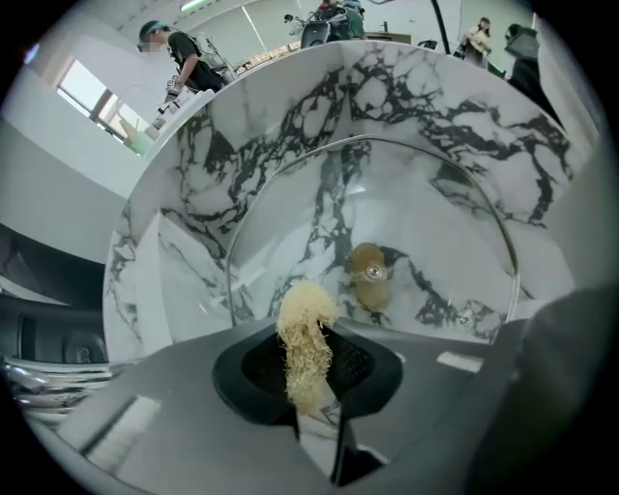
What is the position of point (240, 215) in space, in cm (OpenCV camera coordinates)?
(-12.0, -5.5, 24.9)

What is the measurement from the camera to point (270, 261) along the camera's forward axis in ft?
0.70

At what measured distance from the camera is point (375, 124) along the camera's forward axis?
0.572 feet

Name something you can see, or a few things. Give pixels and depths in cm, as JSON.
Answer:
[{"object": "lid knob", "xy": [369, 276], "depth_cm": 13.3}]

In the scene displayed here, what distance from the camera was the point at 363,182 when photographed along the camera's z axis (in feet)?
0.67

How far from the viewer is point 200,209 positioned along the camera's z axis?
0.632 ft

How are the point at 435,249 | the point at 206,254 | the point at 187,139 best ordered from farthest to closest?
the point at 206,254
the point at 435,249
the point at 187,139

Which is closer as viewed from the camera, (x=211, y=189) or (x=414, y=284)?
(x=414, y=284)

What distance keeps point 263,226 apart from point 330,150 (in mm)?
184

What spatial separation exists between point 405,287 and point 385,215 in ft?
0.32

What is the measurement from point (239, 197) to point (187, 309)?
0.591 feet

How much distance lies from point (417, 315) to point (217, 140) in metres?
0.31

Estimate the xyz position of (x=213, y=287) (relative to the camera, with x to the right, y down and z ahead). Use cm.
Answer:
(-11.1, 5.1, 15.4)

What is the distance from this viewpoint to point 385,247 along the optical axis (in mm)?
170

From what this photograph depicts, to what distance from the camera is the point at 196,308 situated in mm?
115

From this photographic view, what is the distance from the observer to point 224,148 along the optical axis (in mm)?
150

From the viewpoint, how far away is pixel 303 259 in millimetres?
199

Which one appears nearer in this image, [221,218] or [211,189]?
[211,189]
